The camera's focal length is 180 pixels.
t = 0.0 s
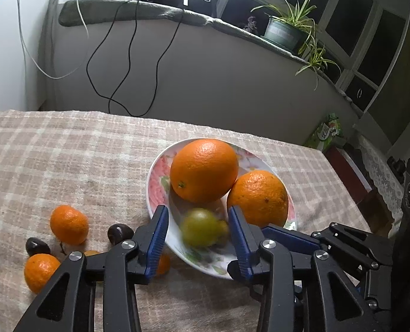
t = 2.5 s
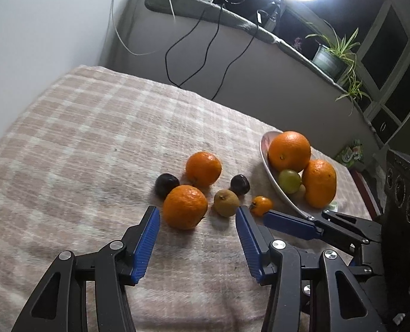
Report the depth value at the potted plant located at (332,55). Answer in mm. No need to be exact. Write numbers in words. five hundred six millimetres
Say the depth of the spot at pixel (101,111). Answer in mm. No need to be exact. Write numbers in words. two hundred five millimetres
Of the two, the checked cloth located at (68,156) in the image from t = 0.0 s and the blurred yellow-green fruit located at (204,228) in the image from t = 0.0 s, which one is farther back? the checked cloth
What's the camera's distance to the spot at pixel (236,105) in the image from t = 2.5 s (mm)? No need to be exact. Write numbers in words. six hundred forty-seven millimetres
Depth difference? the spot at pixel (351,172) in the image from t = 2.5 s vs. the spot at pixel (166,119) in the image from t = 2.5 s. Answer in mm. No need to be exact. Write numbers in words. five hundred thirty-eight millimetres
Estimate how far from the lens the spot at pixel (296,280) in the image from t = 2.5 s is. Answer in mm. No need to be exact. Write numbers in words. fifty-four millimetres
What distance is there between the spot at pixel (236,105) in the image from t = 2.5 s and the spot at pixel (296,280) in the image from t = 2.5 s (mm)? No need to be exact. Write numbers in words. six hundred fifty-seven millimetres
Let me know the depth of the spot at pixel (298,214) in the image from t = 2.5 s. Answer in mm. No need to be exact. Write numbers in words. two hundred thirty-three millimetres
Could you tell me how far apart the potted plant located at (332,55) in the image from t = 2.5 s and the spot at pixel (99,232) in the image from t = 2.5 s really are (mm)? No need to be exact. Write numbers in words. eight hundred eighty-six millimetres
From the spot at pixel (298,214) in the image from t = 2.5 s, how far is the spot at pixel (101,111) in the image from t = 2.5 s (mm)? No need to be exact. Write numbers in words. three hundred eight millimetres
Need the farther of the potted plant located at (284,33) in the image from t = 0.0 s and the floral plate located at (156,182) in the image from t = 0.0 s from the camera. the potted plant
